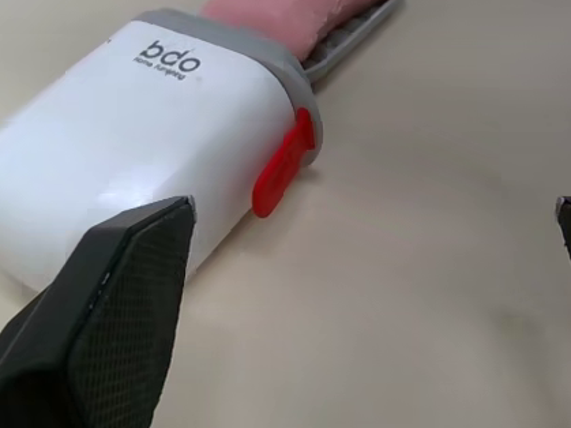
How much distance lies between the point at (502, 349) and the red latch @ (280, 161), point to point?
Estimated: 2.8 inches.

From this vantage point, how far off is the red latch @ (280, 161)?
5.6 inches.

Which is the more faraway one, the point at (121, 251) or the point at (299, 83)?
Looks like the point at (299, 83).

